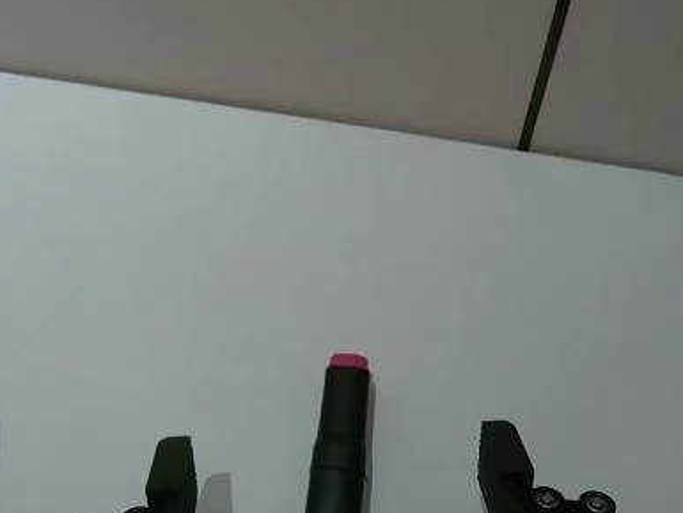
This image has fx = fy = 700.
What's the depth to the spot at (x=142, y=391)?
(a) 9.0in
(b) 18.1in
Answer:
(a) 9.0in
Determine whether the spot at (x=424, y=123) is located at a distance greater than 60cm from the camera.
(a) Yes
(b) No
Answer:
(b) No
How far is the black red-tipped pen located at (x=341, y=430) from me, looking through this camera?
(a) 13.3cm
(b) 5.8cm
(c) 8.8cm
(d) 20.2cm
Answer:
(d) 20.2cm
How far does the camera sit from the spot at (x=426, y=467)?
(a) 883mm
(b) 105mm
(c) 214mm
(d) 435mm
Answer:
(c) 214mm
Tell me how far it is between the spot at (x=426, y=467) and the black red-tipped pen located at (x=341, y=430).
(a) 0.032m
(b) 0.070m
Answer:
(a) 0.032m
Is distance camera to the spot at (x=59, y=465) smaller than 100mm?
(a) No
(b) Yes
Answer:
(a) No
